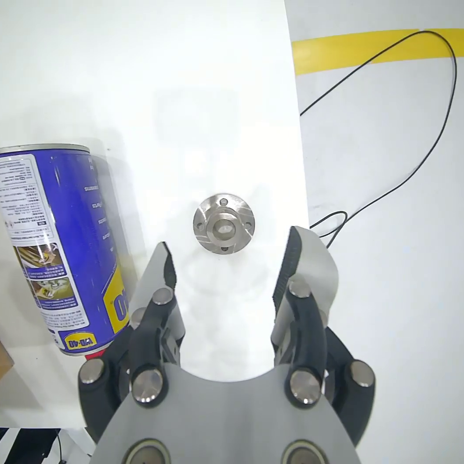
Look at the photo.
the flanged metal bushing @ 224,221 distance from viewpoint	18 centimeters.
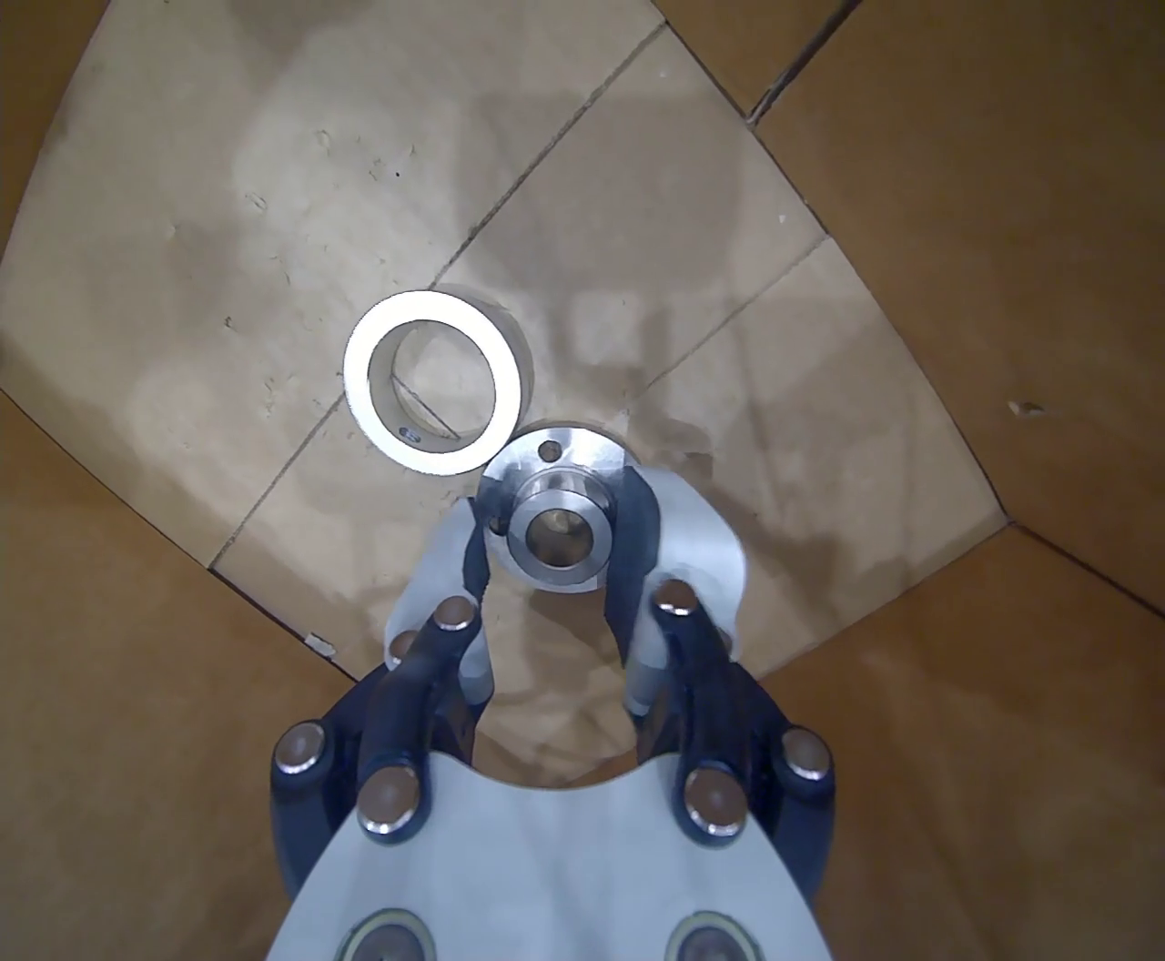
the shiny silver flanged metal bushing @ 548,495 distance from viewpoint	11 centimeters.
